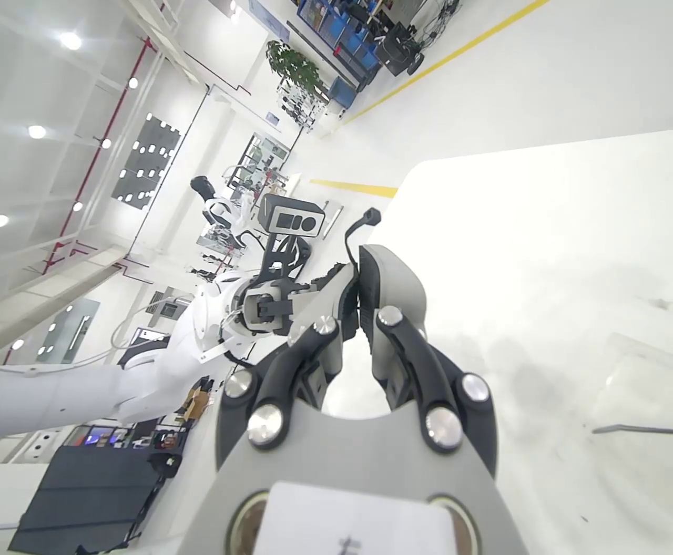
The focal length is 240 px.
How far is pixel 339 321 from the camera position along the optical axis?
0.088 metres

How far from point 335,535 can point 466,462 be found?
0.030 m

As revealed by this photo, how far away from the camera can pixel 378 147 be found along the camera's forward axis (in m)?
2.833

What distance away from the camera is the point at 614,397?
19.8cm

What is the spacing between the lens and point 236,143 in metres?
5.841

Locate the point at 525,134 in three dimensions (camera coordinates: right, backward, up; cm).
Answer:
(90.5, -125.5, 67.0)

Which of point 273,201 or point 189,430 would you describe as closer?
point 273,201

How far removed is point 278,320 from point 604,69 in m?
1.731

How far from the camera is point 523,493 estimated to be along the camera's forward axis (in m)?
0.215

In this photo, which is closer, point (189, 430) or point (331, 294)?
point (331, 294)

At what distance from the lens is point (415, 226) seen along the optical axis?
0.515 meters

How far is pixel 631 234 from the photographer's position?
0.237 metres

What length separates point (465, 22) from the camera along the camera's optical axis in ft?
7.888

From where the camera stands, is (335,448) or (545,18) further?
(545,18)

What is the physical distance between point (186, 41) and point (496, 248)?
7.542 meters

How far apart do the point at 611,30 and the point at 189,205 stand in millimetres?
7065

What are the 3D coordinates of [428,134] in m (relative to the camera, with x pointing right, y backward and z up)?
(0.631, -2.044, 1.100)
